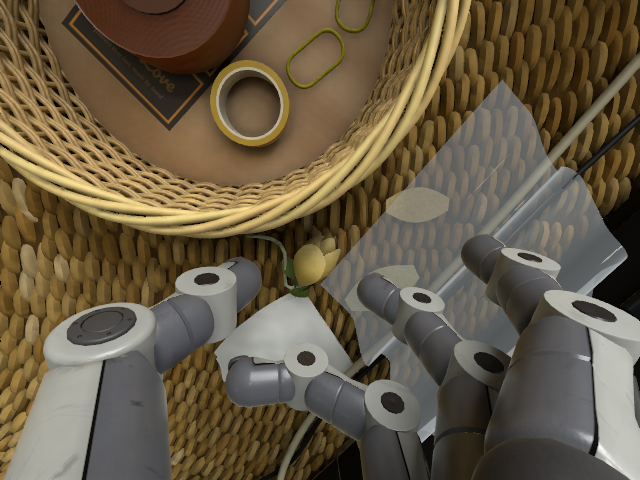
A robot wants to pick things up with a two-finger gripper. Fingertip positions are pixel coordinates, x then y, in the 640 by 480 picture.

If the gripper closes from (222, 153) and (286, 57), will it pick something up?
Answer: Yes

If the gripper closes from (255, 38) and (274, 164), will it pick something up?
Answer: No

